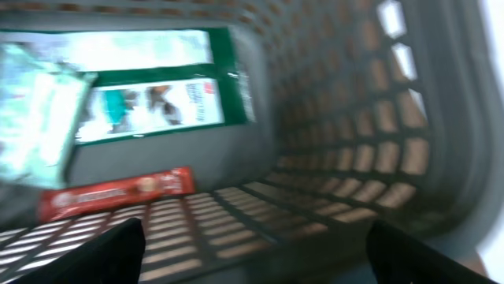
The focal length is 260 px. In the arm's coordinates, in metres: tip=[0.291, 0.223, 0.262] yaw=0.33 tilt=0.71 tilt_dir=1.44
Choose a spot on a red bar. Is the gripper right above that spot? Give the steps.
Red bar: at (118, 192)
Where the gripper would land: (186, 199)
Offset right in the image ≈ -0.074 m
Offset up in the image ≈ 0.009 m
Image right, in the arm's axes = (cos(yaw), sin(yaw)) = (cos(0.33), sin(0.33)) = (0.946, 0.324)
Image up, in the arm's axes = (-sin(yaw), cos(yaw)) = (-0.324, 0.946)
Move = offset right * image right + offset up * image up = -0.074 * (0.946, 0.324) + 0.009 * (-0.324, 0.946) = (-0.073, -0.015) m
Target = tip + move = (0.291, 0.223) + (-0.073, -0.015) = (0.218, 0.208) m
Length of the move = sqrt((-0.073)^2 + (-0.015)^2) = 0.075 m
Lined up (within 0.02 m)? 0.075 >= 0.02, so no
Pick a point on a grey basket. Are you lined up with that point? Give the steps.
Grey basket: at (339, 118)
Where the gripper would land: (186, 199)
Offset right in the image ≈ 0.147 m
Offset up in the image ≈ 0.088 m
Image right, in the arm's axes = (cos(yaw), sin(yaw)) = (cos(0.33), sin(0.33)) = (0.946, 0.324)
Image up, in the arm's axes = (-sin(yaw), cos(yaw)) = (-0.324, 0.946)
Move = offset right * image right + offset up * image up = 0.147 * (0.946, 0.324) + 0.088 * (-0.324, 0.946) = (0.111, 0.131) m
Target = tip + move = (0.291, 0.223) + (0.111, 0.131) = (0.402, 0.354) m
Length of the move = sqrt(0.111^2 + 0.131^2) = 0.172 m
Lined up (within 0.02 m)? 0.172 >= 0.02, so no
